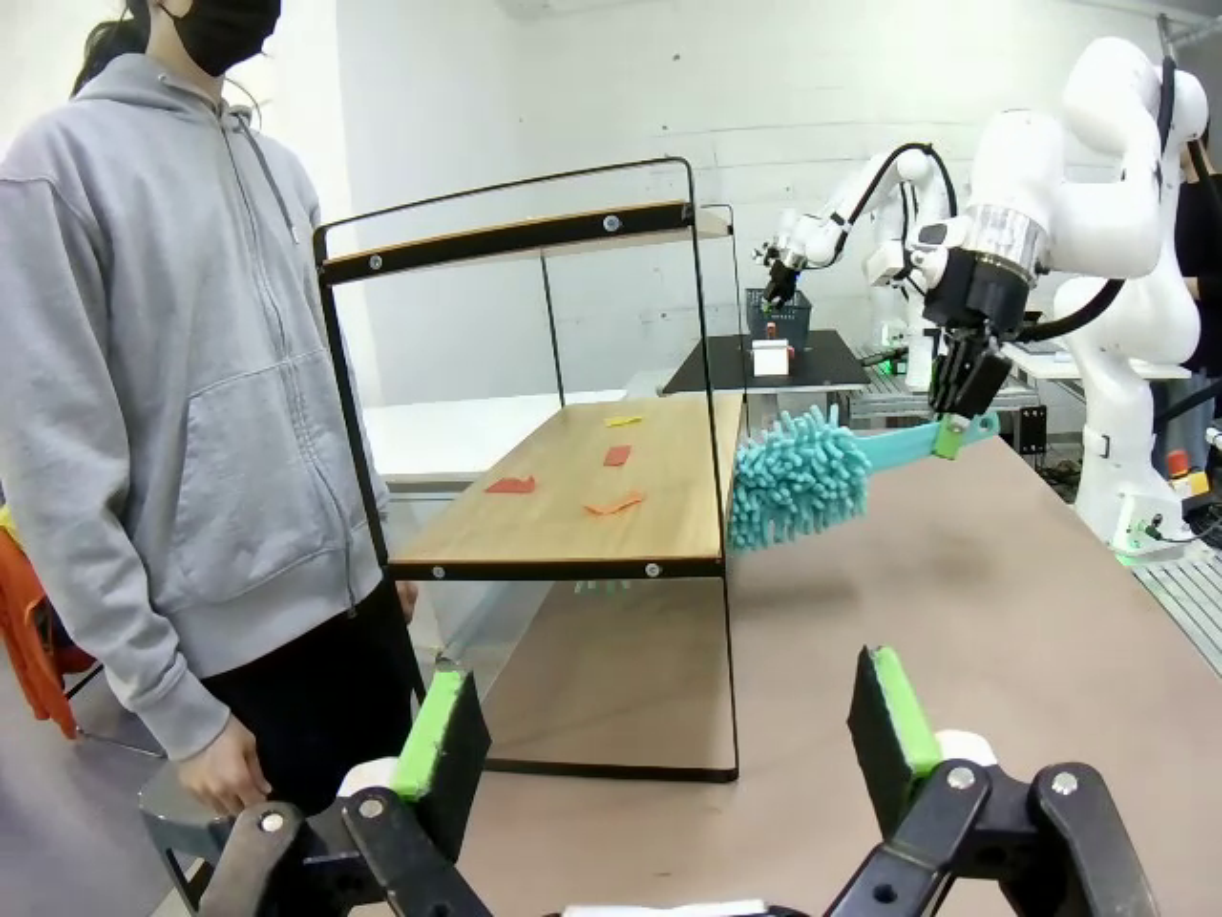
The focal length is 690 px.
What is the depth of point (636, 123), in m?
3.05
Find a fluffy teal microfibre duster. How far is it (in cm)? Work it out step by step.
Position in the image: (804, 472)
Edges: (811, 412), (849, 518)
Apparent size = √((849 − 811)² + (518 − 412)²) = 113 px
Physical size ≈ 9.7 cm
Depth = focal length × physical size / apparent size = 690 × 9.7 / 113 = 59.2 cm
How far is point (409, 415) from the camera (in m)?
1.62
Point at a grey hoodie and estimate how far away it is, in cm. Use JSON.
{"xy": [176, 459], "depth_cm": 48.4}
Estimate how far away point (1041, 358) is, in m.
1.96
